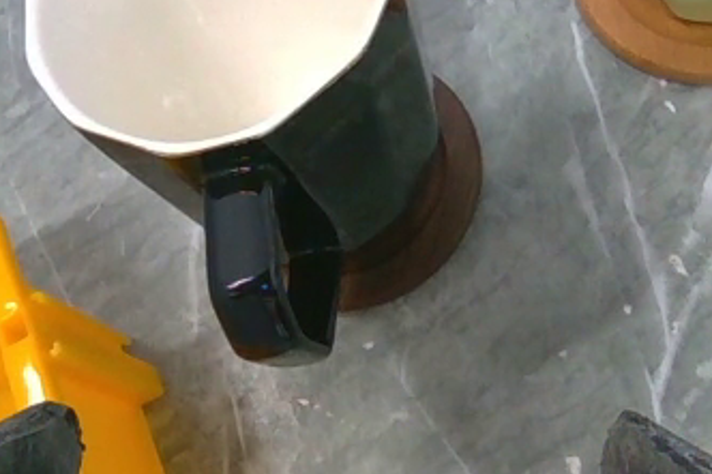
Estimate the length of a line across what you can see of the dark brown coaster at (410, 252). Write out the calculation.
True size ≈ 6.9 cm
Edge pixels: (376, 305), (469, 116)
Apparent size = √((469 − 376)² + (305 − 116)²) = 211 px
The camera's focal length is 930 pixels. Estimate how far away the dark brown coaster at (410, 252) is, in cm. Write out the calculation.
Depth = focal length × true size ÷ apparent size = 930 × 6.9 ÷ 211 = 30.4 cm
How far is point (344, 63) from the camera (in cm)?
18.2
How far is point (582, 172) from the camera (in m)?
0.289
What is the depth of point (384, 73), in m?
0.197
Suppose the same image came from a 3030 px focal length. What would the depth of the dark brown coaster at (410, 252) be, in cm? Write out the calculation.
Depth = focal length × true size ÷ apparent size = 3030 × 6.9 ÷ 211 = 99.1 cm
